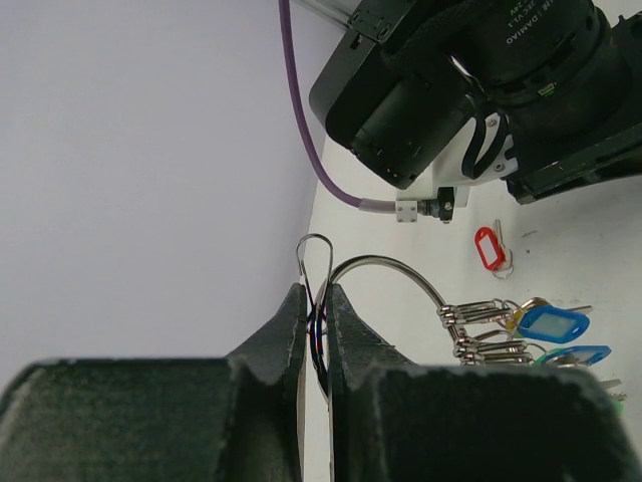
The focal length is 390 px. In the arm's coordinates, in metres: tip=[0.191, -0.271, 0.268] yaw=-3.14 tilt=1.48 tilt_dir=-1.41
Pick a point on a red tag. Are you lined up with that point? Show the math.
Red tag: pixel (492, 253)
Spot straight below the gripper: (514, 337)
Offset right in the image ≈ -0.086 m
Offset up in the image ≈ 0.123 m
Image right, in the arm's axes = (cos(yaw), sin(yaw)) = (cos(-3.14), sin(-3.14)) = (-1.000, -0.002)
Image up, in the arm's axes = (-sin(yaw), cos(yaw)) = (0.002, -1.000)
Move = offset right * image right + offset up * image up = -0.086 * (-1.000, -0.002) + 0.123 * (0.002, -1.000) = (0.086, -0.123) m
Target = tip + move = (0.191, -0.271) + (0.086, -0.123) = (0.277, -0.394) m
Length of the move = sqrt(0.086^2 + (-0.123)^2) = 0.150 m
Lined up (within 0.02 m)? 0.150 >= 0.02, so no
